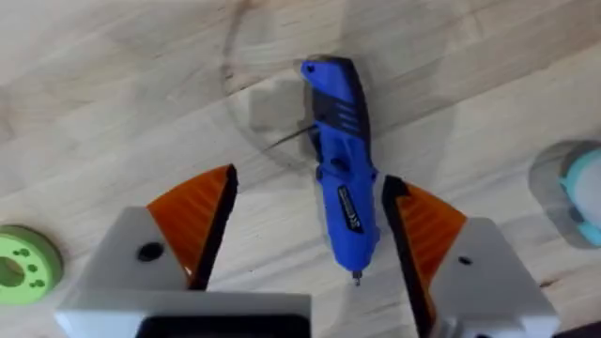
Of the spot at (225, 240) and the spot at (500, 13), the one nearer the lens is the spot at (500, 13).
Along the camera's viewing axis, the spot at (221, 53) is 0.30 m out.
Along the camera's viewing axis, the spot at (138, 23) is 0.30 m out.
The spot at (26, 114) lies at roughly 0.32 m from the camera.
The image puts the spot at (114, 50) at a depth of 0.30 m.
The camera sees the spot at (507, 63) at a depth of 0.31 m.
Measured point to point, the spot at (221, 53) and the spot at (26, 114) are 0.19 m apart.
